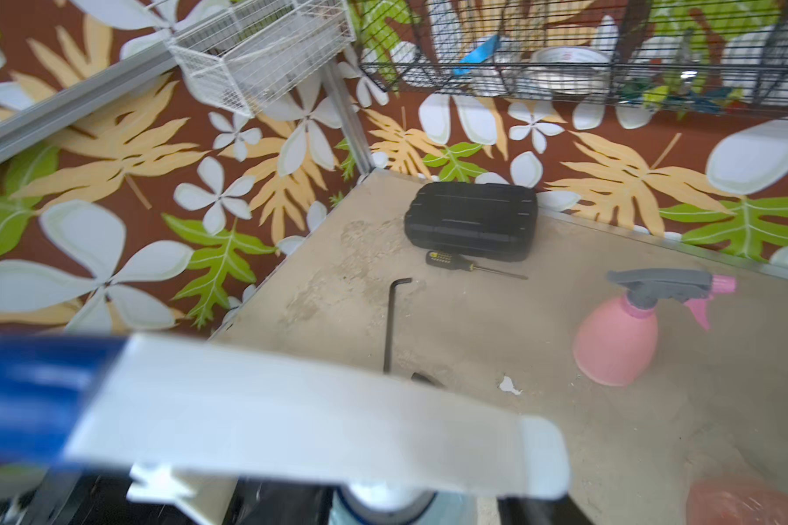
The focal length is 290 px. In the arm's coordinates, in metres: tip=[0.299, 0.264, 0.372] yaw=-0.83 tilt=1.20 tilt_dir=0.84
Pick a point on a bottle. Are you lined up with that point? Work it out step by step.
Bottle: at (616, 337)
Going straight down, the gripper lands at: (413, 430)
Gap right in the image ~ 0.174 m
Gap up in the image ~ 0.140 m
Image right, in the arm's axes = (cos(yaw), sin(yaw)) = (cos(-0.83), sin(-0.83)) = (0.675, -0.738)
Image up, in the arm's axes = (-sin(yaw), cos(yaw)) = (0.738, 0.675)
Move = gap right * image right + gap up * image up = 0.174 * (0.675, -0.738) + 0.140 * (0.738, 0.675) = (0.221, -0.034) m
Goal = tip + move = (0.299, 0.264) + (0.221, -0.034) = (0.520, 0.230) m
Distance to move = sqrt(0.221**2 + (-0.034)**2) = 0.224 m
Lined up (within 0.02 m)? 0.224 >= 0.02, so no
